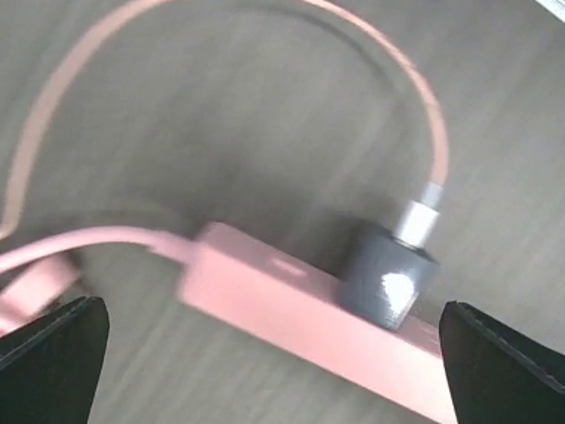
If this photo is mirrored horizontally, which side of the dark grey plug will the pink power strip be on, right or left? right
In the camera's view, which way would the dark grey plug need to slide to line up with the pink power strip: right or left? left
